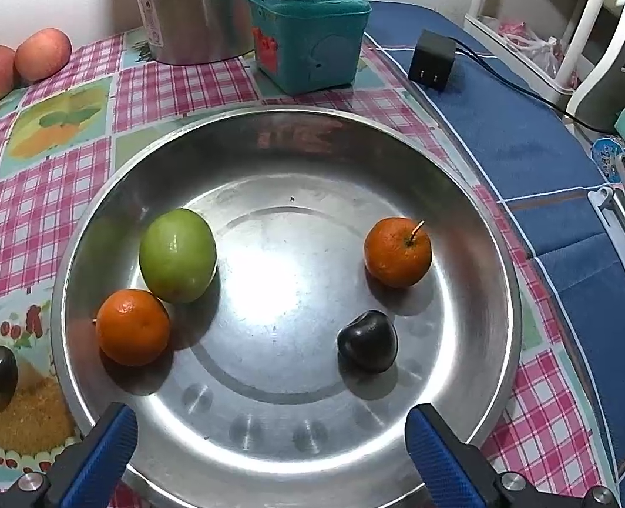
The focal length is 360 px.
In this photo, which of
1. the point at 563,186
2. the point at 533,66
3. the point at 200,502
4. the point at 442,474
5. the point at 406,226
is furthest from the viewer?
the point at 533,66

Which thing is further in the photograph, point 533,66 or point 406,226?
point 533,66

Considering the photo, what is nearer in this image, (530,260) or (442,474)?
(442,474)

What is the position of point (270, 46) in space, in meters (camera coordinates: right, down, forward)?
(-0.027, -0.163, 0.246)

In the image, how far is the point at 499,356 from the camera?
0.146 meters

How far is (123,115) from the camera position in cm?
25.5

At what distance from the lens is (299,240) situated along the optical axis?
0.662 feet

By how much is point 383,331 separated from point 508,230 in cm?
13.5

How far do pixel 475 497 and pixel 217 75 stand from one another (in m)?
0.336

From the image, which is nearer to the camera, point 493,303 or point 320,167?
point 493,303

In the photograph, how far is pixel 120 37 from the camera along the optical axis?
1.150ft

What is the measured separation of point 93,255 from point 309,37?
0.206 metres

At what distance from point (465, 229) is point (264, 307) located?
11.8 cm

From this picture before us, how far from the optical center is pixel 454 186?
193mm

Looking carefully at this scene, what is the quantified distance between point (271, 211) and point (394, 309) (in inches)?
3.53

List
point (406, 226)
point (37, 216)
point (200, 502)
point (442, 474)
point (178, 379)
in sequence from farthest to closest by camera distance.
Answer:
1. point (37, 216)
2. point (406, 226)
3. point (178, 379)
4. point (200, 502)
5. point (442, 474)

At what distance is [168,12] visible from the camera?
25.5 centimetres

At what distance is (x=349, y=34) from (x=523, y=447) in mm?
291

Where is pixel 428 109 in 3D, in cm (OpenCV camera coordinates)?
(10.2, -12.7, 28.5)

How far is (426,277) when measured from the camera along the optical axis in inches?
7.62

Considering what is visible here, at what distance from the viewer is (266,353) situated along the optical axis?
0.167 meters

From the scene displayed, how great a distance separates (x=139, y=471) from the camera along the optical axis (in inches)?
4.17

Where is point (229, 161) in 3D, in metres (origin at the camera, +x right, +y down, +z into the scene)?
(-0.050, -0.058, 0.216)
